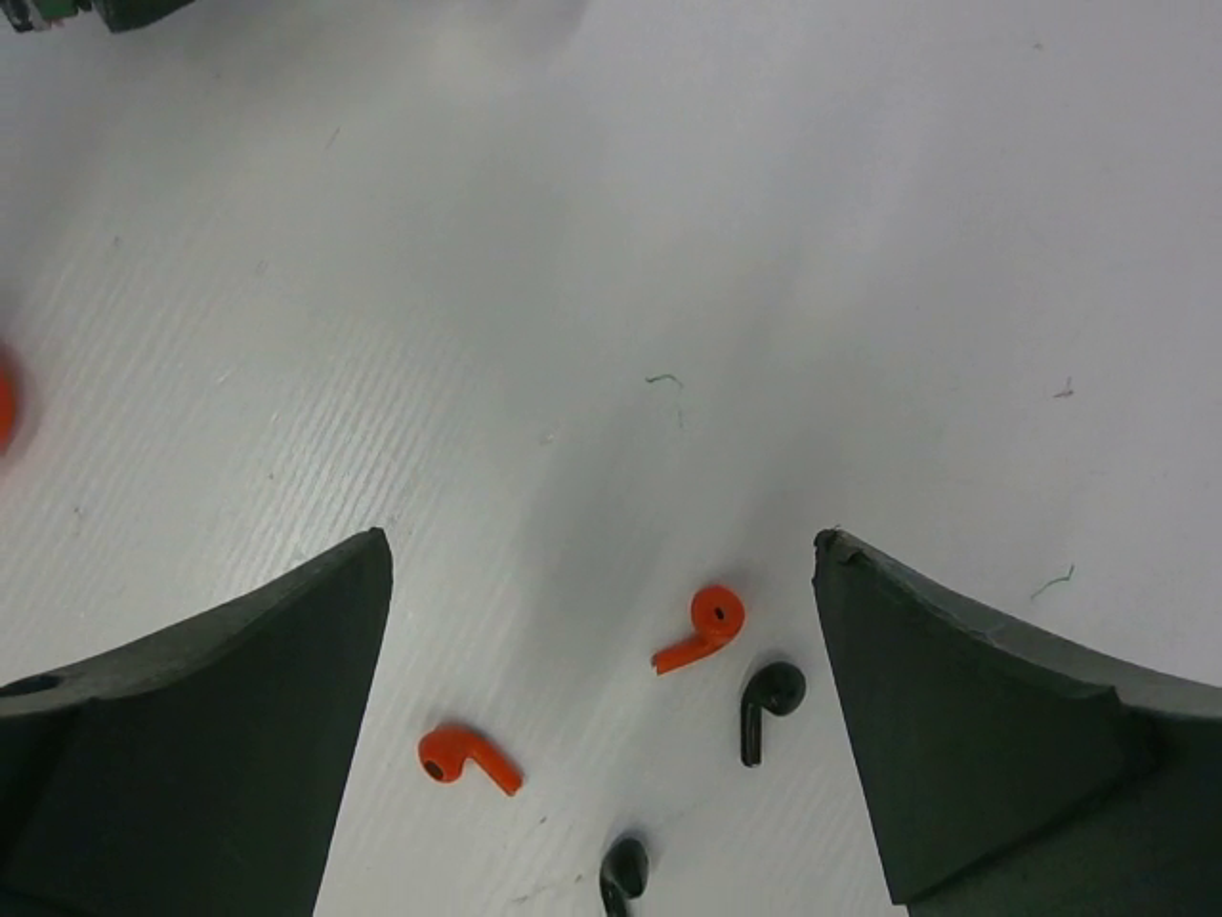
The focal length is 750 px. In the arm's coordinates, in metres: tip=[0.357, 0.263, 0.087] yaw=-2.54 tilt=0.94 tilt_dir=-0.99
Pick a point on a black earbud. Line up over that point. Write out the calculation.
Black earbud: pixel (778, 686)
Spot straight below the gripper: (595, 529)
Error right in the image ≈ 0.052 m
Error up in the image ≈ -0.046 m
Image right, in the arm's axes = (cos(yaw), sin(yaw)) = (cos(-2.54), sin(-2.54)) = (-0.824, -0.566)
Image up, in the arm's axes = (-sin(yaw), cos(yaw)) = (0.566, -0.824)
Move = error right × image right + error up × image up = 0.052 × (-0.824, -0.566) + (-0.046) × (0.566, -0.824) = (-0.069, 0.008) m
New position = tip + move = (0.357, 0.263) + (-0.069, 0.008) = (0.288, 0.271) m
Distance to move = √((-0.069)² + 0.008²) = 0.069 m
Lined up already (within 0.02 m)? 0.069 ≥ 0.02, so no
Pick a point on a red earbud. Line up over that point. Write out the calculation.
Red earbud: pixel (718, 616)
Spot straight below the gripper: (595, 529)
Error right in the image ≈ 0.035 m
Error up in the image ≈ -0.025 m
Image right, in the arm's axes = (cos(yaw), sin(yaw)) = (cos(-2.54), sin(-2.54)) = (-0.824, -0.566)
Image up, in the arm's axes = (-sin(yaw), cos(yaw)) = (0.566, -0.824)
Move = error right × image right + error up × image up = 0.035 × (-0.824, -0.566) + (-0.025) × (0.566, -0.824) = (-0.043, 0.001) m
New position = tip + move = (0.357, 0.263) + (-0.043, 0.001) = (0.314, 0.264) m
Distance to move = √((-0.043)² + 0.001²) = 0.043 m
Lined up already (within 0.02 m)? 0.043 ≥ 0.02, so no
